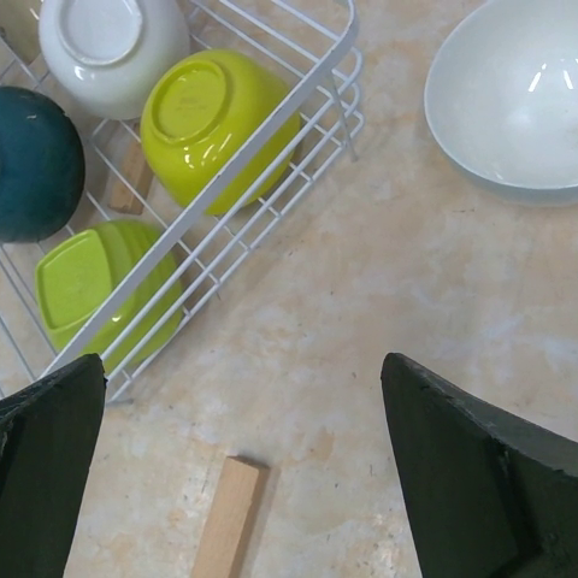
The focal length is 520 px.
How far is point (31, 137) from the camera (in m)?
0.367
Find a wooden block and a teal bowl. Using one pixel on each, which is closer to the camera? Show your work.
Wooden block: at (243, 475), depth: about 31.5 cm
Teal bowl: at (3, 165), depth: about 35.5 cm
Compare the depths: 31.5 < 35.5
Closer to the camera: wooden block
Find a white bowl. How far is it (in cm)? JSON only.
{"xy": [566, 90], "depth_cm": 28.4}
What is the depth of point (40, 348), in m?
0.433
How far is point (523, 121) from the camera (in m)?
0.306
